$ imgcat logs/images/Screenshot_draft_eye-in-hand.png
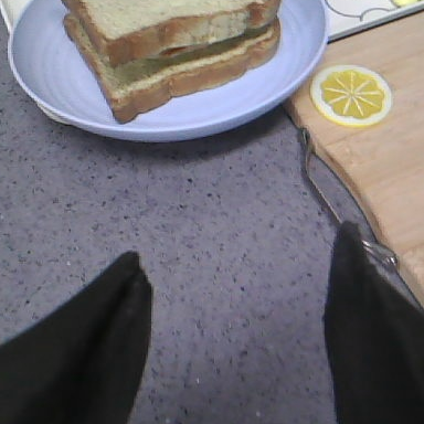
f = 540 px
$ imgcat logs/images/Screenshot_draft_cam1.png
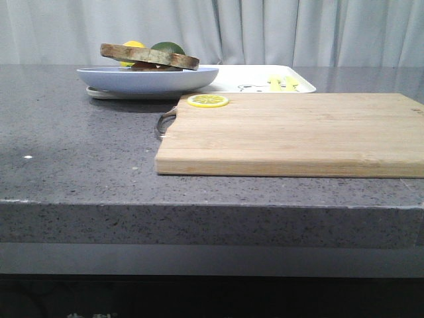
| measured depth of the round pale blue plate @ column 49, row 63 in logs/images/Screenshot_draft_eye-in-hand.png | 0.396 m |
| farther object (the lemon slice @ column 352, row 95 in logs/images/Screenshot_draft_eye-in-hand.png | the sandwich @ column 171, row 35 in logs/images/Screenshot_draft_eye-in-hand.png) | the lemon slice |
